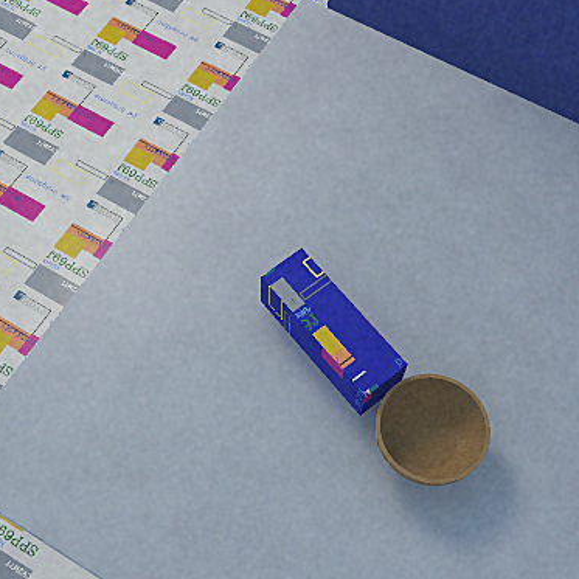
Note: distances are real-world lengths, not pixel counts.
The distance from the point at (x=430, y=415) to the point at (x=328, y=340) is 5.5 in.
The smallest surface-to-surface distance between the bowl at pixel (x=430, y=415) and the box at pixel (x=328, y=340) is 0.2 in.
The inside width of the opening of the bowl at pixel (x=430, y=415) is 4.2 in.
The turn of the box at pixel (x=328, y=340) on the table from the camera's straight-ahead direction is 41°.
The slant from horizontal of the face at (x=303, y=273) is 0°.
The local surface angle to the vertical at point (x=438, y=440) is 90°.
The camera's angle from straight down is 26°.
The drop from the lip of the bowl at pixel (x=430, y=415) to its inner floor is 1.7 in.
